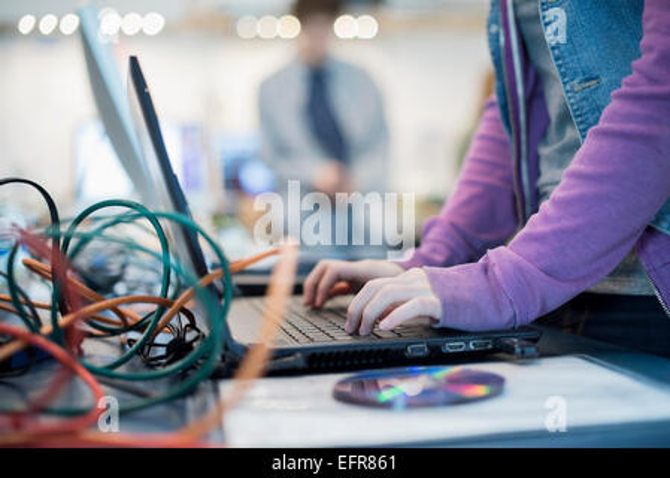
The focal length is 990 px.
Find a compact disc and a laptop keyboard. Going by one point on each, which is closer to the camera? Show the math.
Compact disc: at (418, 387), depth ~ 68.4 cm
Laptop keyboard: at (326, 324), depth ~ 82.3 cm
Compare the depths: 68.4 < 82.3
Closer to the camera: compact disc
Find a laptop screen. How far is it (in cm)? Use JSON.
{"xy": [161, 171], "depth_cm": 71.0}
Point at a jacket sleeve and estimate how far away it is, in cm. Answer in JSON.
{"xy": [473, 202], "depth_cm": 104.5}
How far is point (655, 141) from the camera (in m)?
0.742
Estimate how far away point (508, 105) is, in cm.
99.0
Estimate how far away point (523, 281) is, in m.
0.753
